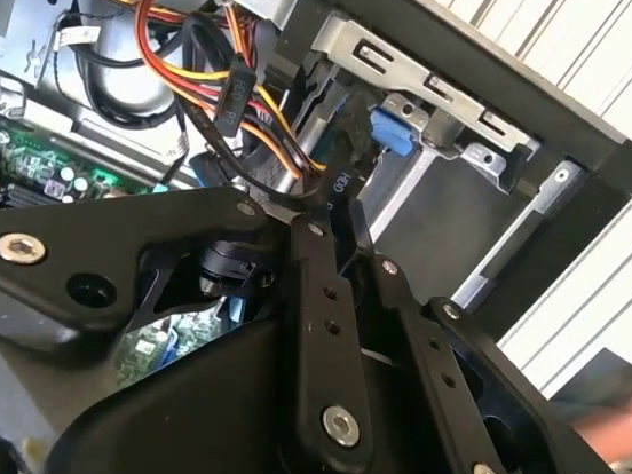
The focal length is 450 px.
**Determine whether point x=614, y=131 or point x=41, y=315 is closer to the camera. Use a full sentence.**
Comparing how far point x=614, y=131 and point x=41, y=315 are from the camera, the nearer is point x=41, y=315.

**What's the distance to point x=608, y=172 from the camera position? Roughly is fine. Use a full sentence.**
From the viewpoint of this photo, point x=608, y=172 is 152 millimetres away.

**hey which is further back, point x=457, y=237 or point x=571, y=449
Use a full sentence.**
As for point x=457, y=237 and point x=571, y=449, the farther away is point x=457, y=237.

